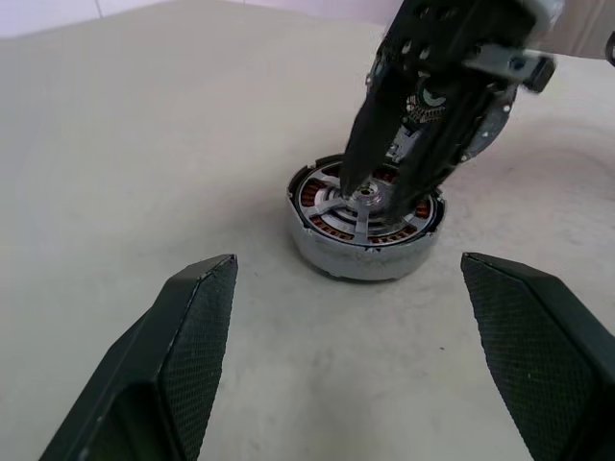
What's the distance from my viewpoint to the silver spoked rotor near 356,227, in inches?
approx. 7.6 in

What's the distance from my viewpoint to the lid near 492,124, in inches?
approx. 6.5 in

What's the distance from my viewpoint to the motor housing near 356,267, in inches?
approx. 7.4 in

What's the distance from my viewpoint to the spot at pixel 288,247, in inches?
approx. 8.7 in

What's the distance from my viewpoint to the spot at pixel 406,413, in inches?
approx. 5.8 in

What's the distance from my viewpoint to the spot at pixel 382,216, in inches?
approx. 7.8 in

